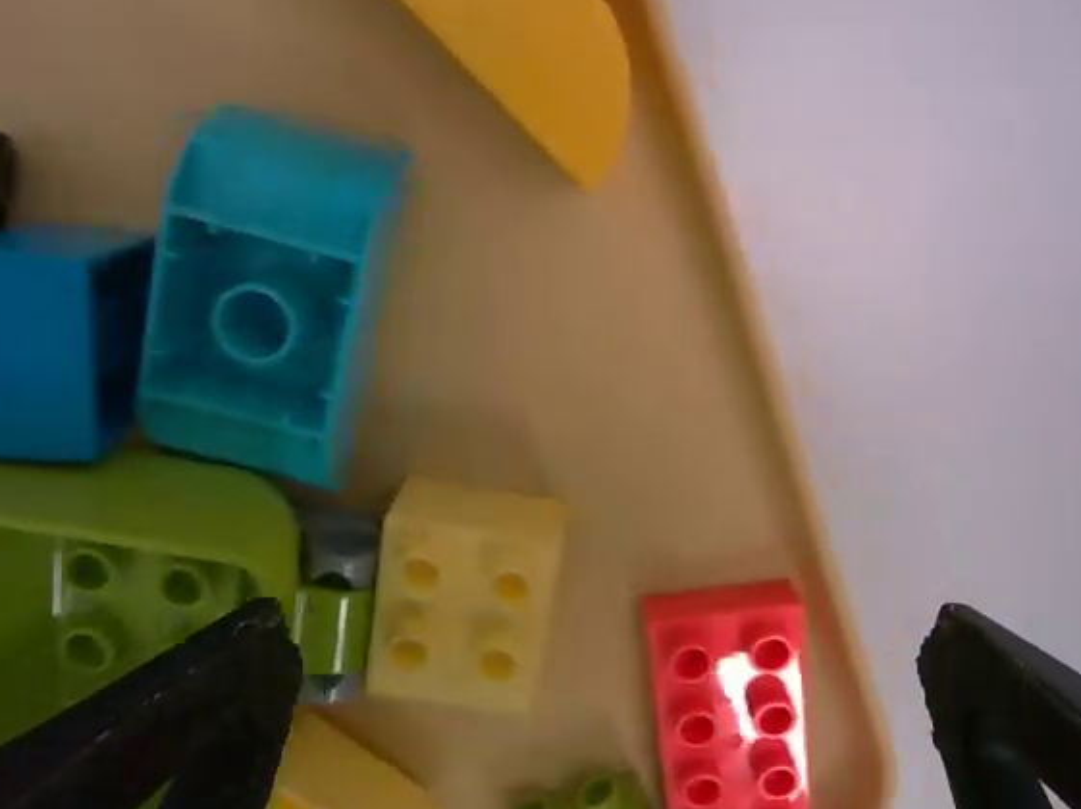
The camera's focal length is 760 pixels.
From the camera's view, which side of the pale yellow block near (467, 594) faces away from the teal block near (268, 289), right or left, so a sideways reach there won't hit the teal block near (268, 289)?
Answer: right
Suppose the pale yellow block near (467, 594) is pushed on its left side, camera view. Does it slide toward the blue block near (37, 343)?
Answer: no
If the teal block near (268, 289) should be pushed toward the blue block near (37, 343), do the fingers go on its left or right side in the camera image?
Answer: right
